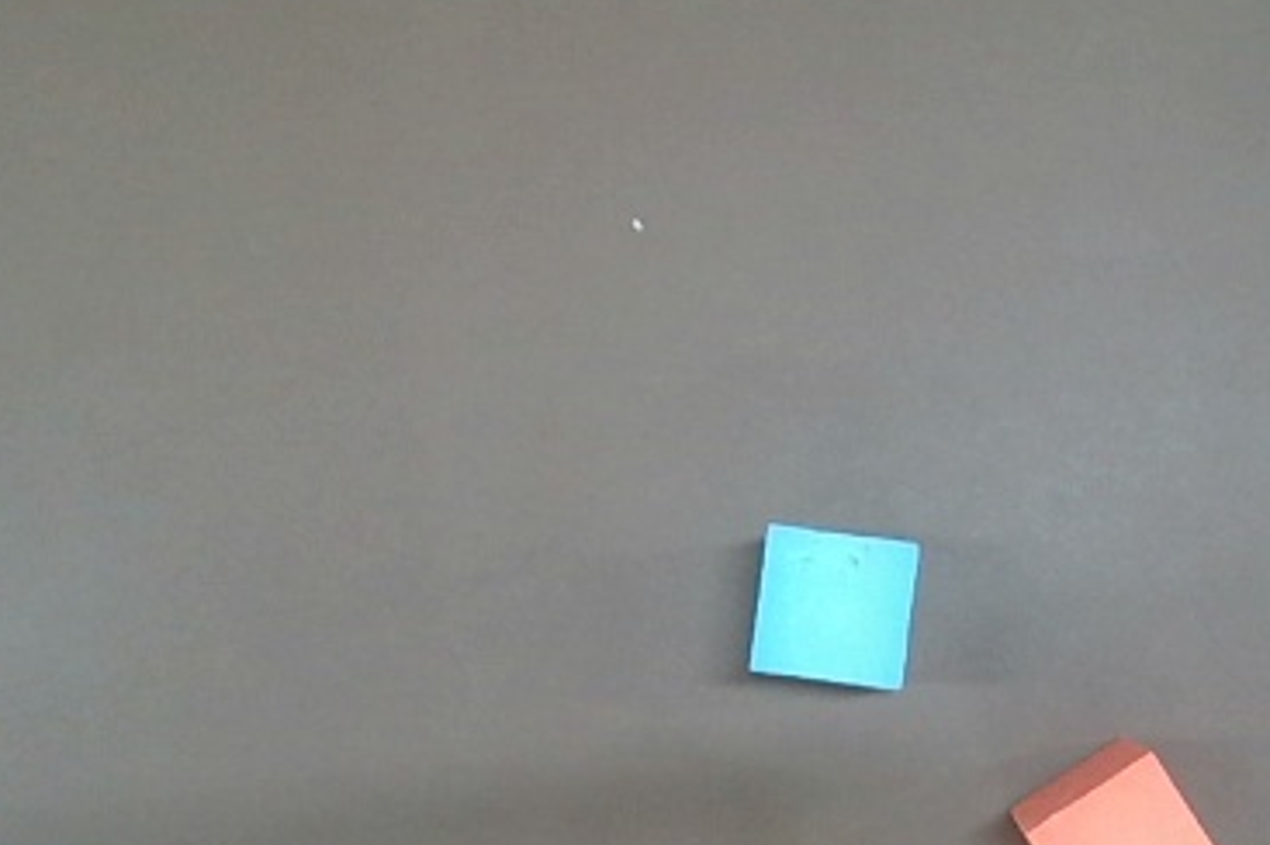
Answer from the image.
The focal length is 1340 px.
Q: how wide the blue block @ (832, 621) is? Round it. Don't use digits.
A: Six centimetres.
Q: What's the depth to the orange cube @ (1116, 836)? Round it. Don't use digits.
A: Fifty-four centimetres.
